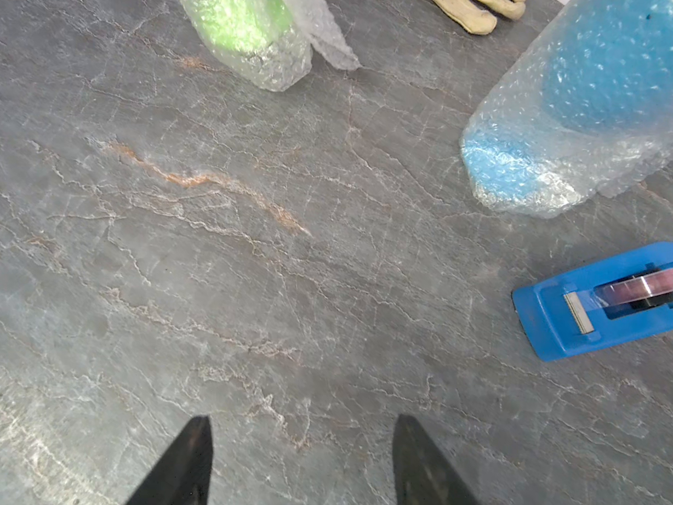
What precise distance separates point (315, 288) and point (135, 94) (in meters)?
0.218

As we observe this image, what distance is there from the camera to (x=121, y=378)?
0.230 m

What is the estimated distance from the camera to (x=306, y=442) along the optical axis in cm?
24.4

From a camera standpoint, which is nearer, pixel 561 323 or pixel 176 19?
pixel 561 323

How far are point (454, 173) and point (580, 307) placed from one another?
0.135m

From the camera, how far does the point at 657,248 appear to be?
290 mm

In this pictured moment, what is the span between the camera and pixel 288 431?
0.243 meters

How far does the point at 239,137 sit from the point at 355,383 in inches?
7.98

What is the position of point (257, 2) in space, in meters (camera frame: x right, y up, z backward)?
(-0.055, 0.162, -0.244)

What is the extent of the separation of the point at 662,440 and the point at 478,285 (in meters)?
0.158

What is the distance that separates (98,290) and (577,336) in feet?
1.076

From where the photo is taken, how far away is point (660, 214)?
368mm

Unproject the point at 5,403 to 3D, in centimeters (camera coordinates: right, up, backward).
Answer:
(-20.3, -8.6, -21.1)

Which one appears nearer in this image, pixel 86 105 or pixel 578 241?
pixel 86 105

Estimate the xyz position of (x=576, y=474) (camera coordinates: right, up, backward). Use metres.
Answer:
(0.160, -0.139, -0.277)

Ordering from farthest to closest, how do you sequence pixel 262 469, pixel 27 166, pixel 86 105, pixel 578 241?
1. pixel 578 241
2. pixel 86 105
3. pixel 27 166
4. pixel 262 469

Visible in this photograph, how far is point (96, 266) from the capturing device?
0.247 m

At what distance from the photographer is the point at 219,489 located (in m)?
0.225

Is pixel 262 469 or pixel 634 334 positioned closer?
pixel 262 469

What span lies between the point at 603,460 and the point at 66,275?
1.284 ft

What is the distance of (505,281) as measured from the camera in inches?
12.29

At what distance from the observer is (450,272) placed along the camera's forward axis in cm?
30.4

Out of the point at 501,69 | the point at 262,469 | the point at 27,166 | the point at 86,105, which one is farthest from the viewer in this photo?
the point at 501,69
